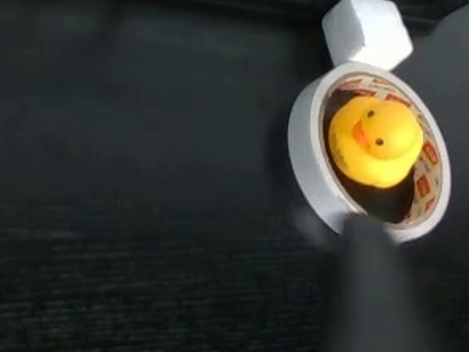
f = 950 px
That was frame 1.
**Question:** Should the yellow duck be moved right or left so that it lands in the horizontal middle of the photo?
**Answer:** left

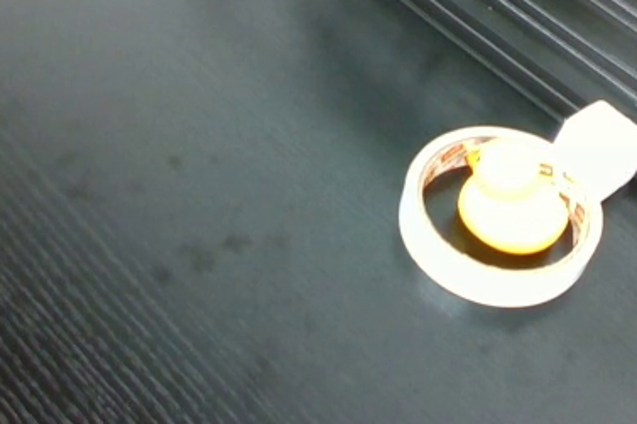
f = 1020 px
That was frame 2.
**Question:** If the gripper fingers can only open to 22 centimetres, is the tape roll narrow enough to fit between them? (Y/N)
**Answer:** Y

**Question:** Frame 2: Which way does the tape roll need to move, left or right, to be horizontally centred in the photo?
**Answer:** left

